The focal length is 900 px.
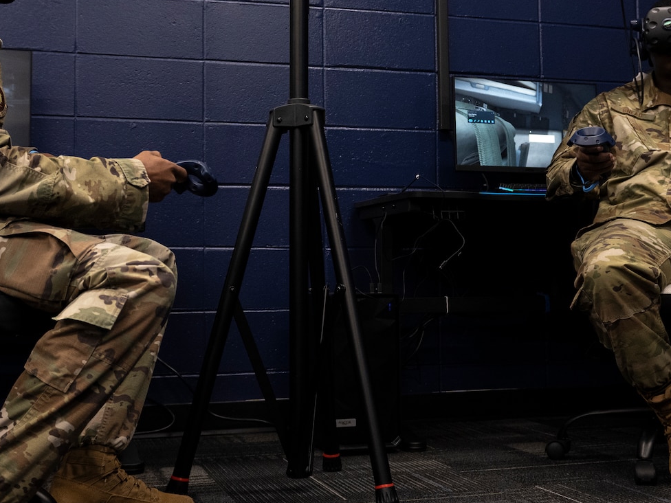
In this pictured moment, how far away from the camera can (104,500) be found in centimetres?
171

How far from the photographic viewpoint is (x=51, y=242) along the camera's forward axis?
1.41 m

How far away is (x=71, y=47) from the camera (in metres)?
2.87

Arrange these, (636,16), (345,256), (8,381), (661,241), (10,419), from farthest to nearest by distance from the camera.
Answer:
1. (636,16)
2. (8,381)
3. (661,241)
4. (345,256)
5. (10,419)

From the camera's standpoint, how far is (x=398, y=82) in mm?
3224

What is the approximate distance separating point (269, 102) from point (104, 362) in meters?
1.84

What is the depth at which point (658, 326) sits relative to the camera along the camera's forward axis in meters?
2.22

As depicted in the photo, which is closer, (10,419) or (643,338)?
(10,419)

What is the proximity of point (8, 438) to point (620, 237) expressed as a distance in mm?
1624

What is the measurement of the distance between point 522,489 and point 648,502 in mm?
271

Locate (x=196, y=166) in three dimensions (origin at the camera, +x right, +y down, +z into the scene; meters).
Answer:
(-0.25, -0.15, 1.62)

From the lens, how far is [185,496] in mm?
1846

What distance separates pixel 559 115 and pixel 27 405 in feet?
7.52

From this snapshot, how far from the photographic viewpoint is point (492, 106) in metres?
3.07

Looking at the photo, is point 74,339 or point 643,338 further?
point 643,338

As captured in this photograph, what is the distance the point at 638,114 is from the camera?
268 centimetres

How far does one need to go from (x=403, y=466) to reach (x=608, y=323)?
0.65 meters

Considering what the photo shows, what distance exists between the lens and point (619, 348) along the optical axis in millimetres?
2222

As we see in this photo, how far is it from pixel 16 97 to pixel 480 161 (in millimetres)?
1505

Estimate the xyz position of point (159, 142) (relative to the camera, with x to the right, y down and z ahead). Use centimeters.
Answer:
(-59, -36, 296)

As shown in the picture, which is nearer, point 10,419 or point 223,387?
point 10,419

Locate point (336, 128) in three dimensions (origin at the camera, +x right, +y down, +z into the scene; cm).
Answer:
(0, -43, 314)

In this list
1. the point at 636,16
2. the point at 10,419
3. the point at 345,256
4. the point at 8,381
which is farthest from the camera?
the point at 636,16
